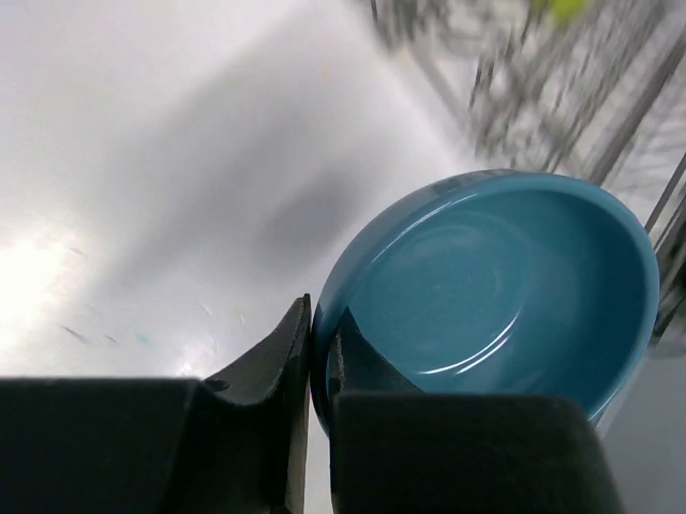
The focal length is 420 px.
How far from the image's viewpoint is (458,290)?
15.9 centimetres

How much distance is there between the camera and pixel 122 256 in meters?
0.234

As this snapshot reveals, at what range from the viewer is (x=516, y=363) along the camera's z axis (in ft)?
0.555

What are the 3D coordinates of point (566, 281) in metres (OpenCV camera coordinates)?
(0.084, 0.008, 0.156)

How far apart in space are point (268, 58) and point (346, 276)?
0.208m

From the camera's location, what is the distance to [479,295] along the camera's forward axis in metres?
0.162

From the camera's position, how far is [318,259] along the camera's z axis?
292mm

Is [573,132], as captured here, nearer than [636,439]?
Yes

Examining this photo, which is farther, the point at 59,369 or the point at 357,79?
the point at 357,79

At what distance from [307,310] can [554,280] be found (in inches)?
3.76

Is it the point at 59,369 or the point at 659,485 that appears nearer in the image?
the point at 59,369

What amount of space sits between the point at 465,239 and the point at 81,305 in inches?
8.00

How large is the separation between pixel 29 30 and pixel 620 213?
0.893 feet

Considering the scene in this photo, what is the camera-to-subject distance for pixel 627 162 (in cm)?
45.5

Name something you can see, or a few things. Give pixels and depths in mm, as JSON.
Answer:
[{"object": "deep blue glazed ceramic bowl", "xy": [493, 289], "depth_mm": 163}]

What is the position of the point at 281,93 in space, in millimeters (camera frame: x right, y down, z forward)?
(-39, -108, 271)

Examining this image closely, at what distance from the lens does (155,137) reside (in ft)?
0.781

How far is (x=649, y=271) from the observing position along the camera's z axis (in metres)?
0.133
